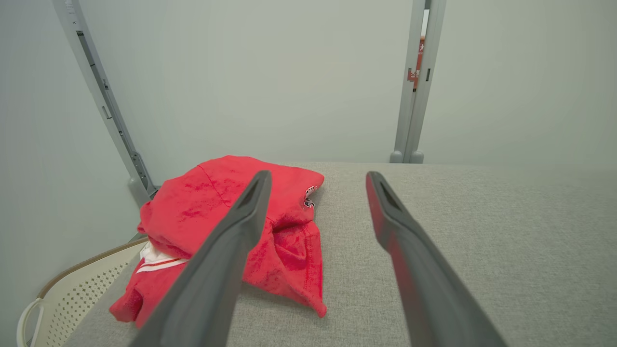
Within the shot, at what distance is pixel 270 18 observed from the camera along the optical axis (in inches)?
24.99

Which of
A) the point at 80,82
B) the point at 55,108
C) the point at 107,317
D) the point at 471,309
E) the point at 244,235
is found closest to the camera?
the point at 471,309

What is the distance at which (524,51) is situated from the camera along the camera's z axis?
0.600 meters

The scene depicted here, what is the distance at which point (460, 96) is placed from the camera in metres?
0.676

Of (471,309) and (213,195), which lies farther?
(213,195)

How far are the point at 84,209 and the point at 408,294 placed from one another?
0.763m

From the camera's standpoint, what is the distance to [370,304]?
0.728 ft

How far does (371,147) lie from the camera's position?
0.783 metres

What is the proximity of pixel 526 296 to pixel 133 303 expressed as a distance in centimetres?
35.8

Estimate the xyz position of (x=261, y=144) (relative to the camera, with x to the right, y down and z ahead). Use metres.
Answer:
(-0.166, -0.074, 0.822)

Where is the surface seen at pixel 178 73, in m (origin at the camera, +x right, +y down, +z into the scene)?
(-0.412, -0.289, 0.734)

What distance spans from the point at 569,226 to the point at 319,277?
32.4 centimetres

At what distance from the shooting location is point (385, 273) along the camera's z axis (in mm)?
248

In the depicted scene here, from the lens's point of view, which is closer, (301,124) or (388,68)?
(388,68)

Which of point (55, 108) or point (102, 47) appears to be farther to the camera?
point (102, 47)

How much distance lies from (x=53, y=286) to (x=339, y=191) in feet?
2.171

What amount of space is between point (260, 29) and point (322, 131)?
1.137 ft

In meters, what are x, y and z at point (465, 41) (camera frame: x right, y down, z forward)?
(0.413, -0.328, 0.608)

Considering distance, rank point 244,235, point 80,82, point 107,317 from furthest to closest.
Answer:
point 80,82 > point 107,317 > point 244,235

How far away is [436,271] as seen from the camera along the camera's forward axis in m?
0.062

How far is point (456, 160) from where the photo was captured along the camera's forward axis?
0.771 meters

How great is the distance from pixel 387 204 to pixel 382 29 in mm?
673

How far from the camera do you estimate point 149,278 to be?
0.672 feet
